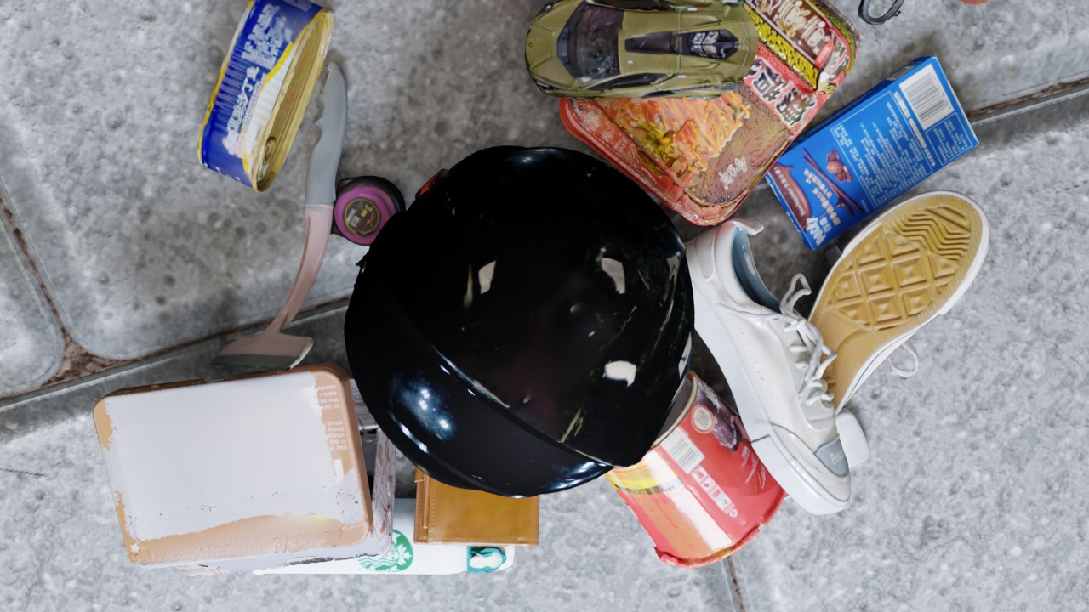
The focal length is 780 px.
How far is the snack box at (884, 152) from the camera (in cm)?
64.2
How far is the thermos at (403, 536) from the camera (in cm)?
68.9
